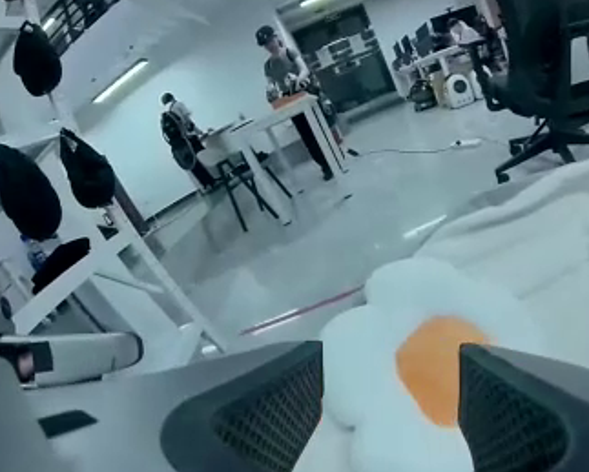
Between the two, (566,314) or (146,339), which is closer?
(566,314)

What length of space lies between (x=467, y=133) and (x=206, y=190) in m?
3.609

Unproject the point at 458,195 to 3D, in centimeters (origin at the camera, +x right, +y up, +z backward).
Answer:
(78.3, 18.9, -116.2)

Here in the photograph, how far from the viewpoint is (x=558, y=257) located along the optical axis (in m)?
0.292

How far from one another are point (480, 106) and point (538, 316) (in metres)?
2.943

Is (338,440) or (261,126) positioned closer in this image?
(338,440)

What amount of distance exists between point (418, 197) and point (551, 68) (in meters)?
0.917

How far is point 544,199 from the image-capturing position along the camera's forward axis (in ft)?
1.077

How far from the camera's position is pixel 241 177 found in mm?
2242

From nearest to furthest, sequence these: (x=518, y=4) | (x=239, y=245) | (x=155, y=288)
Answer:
(x=518, y=4), (x=155, y=288), (x=239, y=245)

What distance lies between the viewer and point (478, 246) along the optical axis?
38.0 cm

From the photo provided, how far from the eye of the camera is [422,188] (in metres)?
1.438

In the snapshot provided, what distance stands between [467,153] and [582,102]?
3.277ft

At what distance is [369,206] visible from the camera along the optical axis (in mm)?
1612

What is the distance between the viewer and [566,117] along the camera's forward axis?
57.8 centimetres

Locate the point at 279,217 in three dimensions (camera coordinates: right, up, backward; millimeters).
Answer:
(-121, 146, -2296)

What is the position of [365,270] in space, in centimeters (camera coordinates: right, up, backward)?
(28.3, -14.5, -110.5)

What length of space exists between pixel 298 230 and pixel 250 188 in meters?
0.647

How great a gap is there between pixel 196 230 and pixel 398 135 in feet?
7.399

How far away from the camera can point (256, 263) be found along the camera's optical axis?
1.798m

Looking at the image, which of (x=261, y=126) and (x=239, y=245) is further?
(x=239, y=245)

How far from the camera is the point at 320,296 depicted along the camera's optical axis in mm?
1139

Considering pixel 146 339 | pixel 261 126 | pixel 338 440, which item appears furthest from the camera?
pixel 261 126
